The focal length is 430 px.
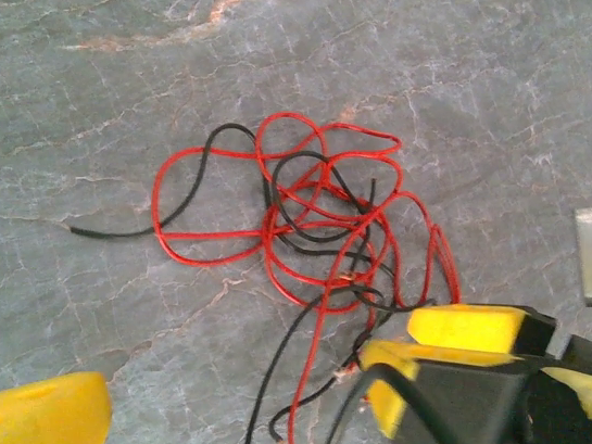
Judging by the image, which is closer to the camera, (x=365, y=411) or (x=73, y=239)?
(x=73, y=239)

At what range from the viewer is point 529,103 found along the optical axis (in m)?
0.40

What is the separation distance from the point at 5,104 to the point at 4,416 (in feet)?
0.72

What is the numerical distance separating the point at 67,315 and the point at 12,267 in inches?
1.46

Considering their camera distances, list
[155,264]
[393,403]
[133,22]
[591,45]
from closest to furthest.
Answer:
[393,403] → [155,264] → [133,22] → [591,45]

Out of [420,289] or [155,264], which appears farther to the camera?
[420,289]

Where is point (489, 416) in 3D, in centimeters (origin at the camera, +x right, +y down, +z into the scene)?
(6.6, 6.7, 14.1)

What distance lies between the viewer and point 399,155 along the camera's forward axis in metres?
0.33

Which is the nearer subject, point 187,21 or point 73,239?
point 73,239

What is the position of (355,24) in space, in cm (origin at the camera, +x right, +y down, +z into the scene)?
(4.7, -15.5, 33.6)

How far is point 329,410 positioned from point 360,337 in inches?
2.04

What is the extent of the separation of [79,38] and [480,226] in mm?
315

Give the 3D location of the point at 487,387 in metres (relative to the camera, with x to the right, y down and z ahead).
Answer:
(0.066, 0.057, 0.142)

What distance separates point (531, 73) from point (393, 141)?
0.615 feet

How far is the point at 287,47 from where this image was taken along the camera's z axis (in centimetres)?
31.0

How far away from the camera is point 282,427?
26.1cm

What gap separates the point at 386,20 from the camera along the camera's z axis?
1.142ft

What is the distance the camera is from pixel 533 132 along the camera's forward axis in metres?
0.39

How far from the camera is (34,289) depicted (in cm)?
22.7

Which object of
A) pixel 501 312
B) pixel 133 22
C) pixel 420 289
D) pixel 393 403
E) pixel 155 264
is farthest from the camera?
pixel 420 289

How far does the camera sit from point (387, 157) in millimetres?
324

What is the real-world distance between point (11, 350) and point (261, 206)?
0.513 feet

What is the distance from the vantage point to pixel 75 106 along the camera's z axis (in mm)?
251
